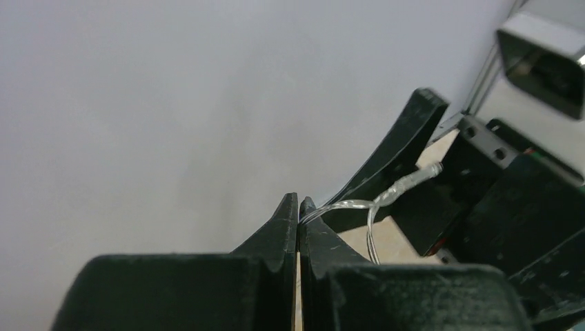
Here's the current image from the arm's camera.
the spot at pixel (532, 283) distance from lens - 12.3 cm.
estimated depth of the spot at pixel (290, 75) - 35.8 cm.
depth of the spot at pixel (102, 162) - 28.3 cm.
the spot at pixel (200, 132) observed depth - 33.0 cm.
